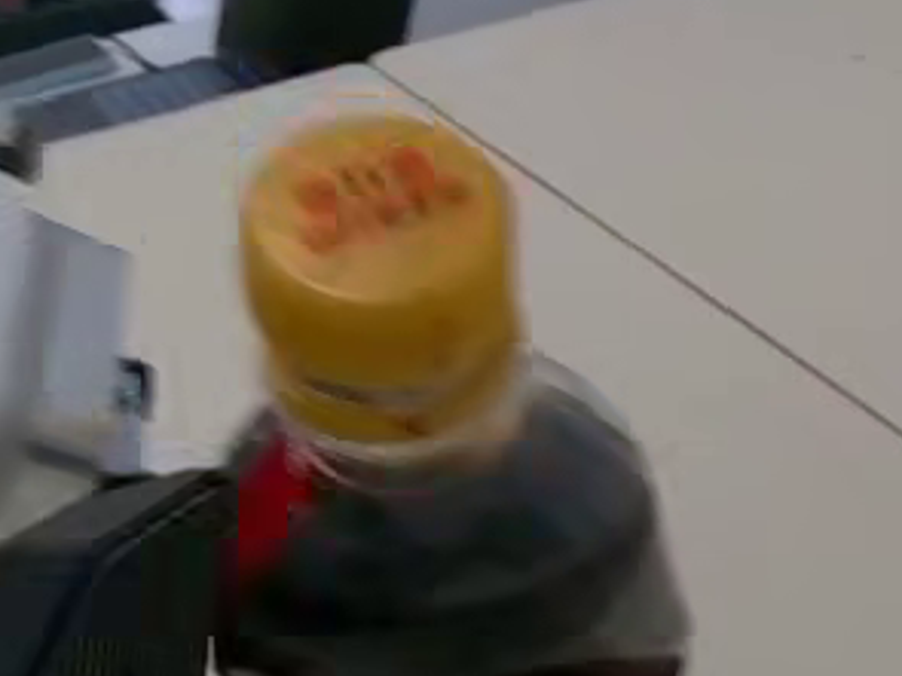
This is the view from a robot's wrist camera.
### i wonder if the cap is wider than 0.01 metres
yes

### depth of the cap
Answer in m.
0.117 metres

